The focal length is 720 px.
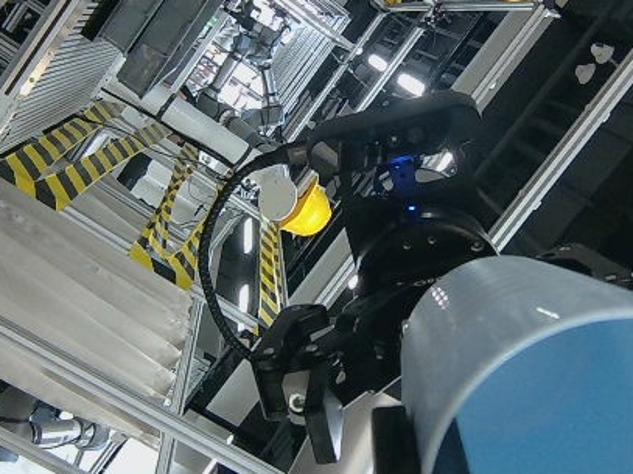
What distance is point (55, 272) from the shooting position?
2837mm

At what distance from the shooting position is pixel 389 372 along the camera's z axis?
29.5cm

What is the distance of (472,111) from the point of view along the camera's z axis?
1.114ft

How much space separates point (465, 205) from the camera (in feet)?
1.104

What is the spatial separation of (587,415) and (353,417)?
0.196m

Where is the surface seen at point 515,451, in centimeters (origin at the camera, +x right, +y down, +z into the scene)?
(5.7, 6.1, 20.6)

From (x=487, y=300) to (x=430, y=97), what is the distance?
0.669ft

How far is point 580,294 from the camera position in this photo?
14.2 centimetres

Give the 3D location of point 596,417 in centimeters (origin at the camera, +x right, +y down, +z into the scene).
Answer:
(7.7, 5.0, 19.9)

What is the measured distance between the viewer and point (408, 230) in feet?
1.030

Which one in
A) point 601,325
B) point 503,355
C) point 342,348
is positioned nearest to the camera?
point 503,355

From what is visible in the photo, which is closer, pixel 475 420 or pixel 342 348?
pixel 475 420

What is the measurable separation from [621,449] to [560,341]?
32 mm

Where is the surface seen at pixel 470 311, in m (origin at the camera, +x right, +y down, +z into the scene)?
(0.033, 0.016, 0.155)

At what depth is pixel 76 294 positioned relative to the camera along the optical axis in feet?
9.319

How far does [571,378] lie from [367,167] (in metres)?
0.166

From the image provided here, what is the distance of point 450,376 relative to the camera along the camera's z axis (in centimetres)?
13.6

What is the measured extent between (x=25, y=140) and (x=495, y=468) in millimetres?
2270

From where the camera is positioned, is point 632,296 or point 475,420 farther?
point 475,420

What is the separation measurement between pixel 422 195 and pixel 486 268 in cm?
14.8

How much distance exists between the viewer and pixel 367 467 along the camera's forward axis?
388 millimetres

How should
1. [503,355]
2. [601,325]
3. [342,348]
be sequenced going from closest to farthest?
1. [503,355]
2. [601,325]
3. [342,348]
